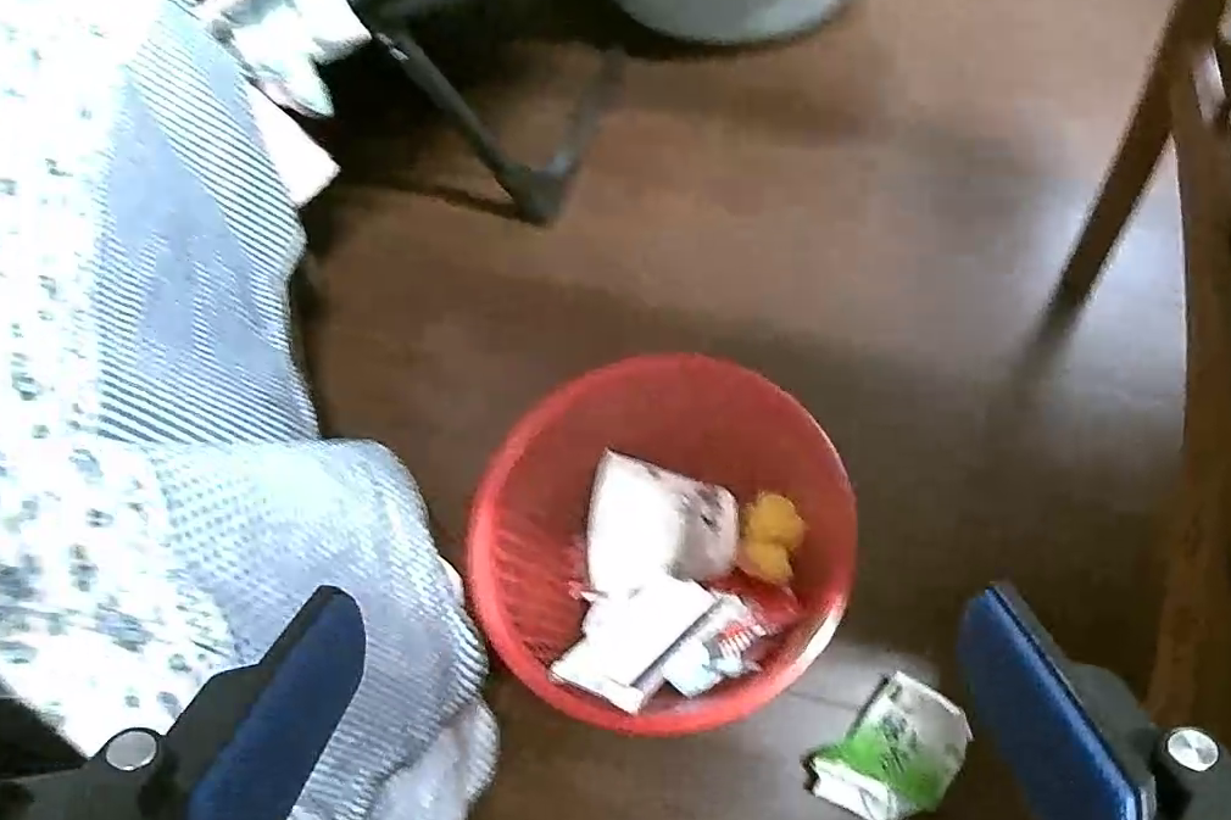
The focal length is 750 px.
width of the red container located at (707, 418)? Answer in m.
Somewhere near 0.208 meters.
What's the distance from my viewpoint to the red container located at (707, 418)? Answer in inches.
18.1 inches from the camera.
